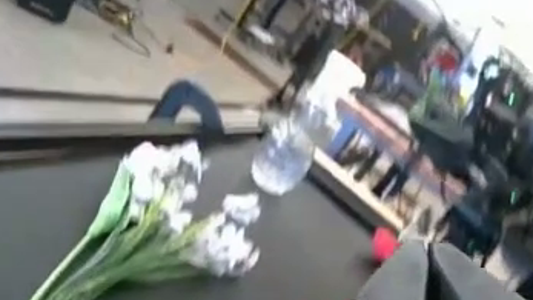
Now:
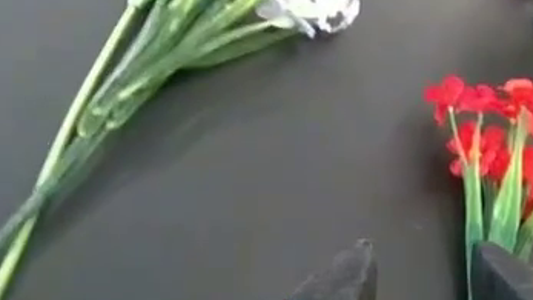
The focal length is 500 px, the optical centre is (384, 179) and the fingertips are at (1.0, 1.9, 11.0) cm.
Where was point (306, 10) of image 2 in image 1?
[220, 254]
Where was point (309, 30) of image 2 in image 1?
[219, 269]
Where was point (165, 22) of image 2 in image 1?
[118, 246]
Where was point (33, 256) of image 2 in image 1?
out of view
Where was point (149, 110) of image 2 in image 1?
out of view
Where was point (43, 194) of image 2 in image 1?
out of view
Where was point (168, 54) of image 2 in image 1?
[120, 266]
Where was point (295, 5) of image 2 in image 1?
[211, 251]
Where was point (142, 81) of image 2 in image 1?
[101, 280]
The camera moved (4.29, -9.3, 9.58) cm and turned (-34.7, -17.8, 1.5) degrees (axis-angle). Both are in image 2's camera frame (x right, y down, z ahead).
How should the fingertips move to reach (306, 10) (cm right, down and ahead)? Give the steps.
In image 1: (220, 254)
Lens distortion: small
Without the rotation = (220, 254) rotated by (34.7, 17.8, -1.5) degrees = (376, -62)
Disparity in y = -62 − 10 = -72 px
Pixels from centre = -62 − 179 = -241 px
Depth = (focal length × move down − pixels from centre × move ahead) ÷ disparity = (500 × (-9.3) − (-241) × 9.58) ÷ (-72) = (-4650 − (-2308.78)) ÷ (-72) = -2341.22 ÷ (-72) = 32.5 cm
Right of the camera = (x − centre x) × depth ÷ focal length = (306 − 384) × 32.5 ÷ 500 = -5.1 cm
Down from the camera = (y − centre y) × depth ÷ focal length = (10 − 179) × 32.5 ÷ 500 = -11.0 cm
Offset = (right, down, depth) − fingertips = (-5.1, -11.0, 32.5) − (1.0, 1.9, 11.0) = (-6.1, -12.9, 21.5) cm
If I closed now, would that point be between the fingertips? no
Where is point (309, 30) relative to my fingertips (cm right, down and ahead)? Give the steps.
In image 1: (219, 269)
Lens distortion: small
Without the rotation = (219, 269) rotated by (34.7, 17.8, -1.5) degrees = (377, -45)
Disparity in y = -45 − 30 = -75 px
Pixels from centre = -45 − 179 = -224 px
Depth = (focal length × move down − pixels from centre × move ahead) ÷ disparity = (500 × (-9.3) − (-224) × 9.58) ÷ (-75) = (-4650 − (-2145.92)) ÷ (-75) = -2504.08 ÷ (-75) = 33.4 cm
Right of the camera = (x − centre x) × depth ÷ focal length = (309 − 384) × 33.4 ÷ 500 = -5.0 cm
Down from the camera = (y − centre y) × depth ÷ focal length = (30 − 179) × 33.4 ÷ 500 = -10.0 cm
Offset = (right, down, depth) − fingertips = (-5.0, -10.0, 33.4) − (1.0, 1.9, 11.0) = (-6.0, -11.9, 22.4) cm
If I closed now, would that point be between the fingertips? no
